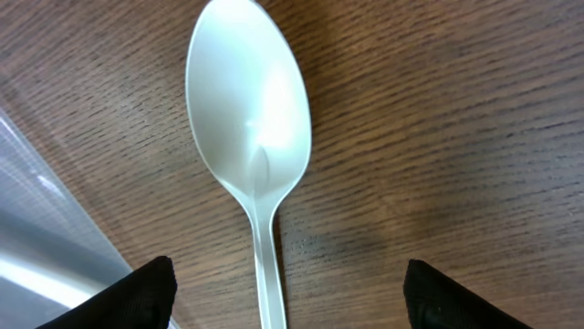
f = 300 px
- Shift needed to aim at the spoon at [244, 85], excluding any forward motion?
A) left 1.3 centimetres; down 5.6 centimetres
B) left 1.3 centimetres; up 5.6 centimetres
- B
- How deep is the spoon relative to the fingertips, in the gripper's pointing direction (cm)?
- 1.4 centimetres
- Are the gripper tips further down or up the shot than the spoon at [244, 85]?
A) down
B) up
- A
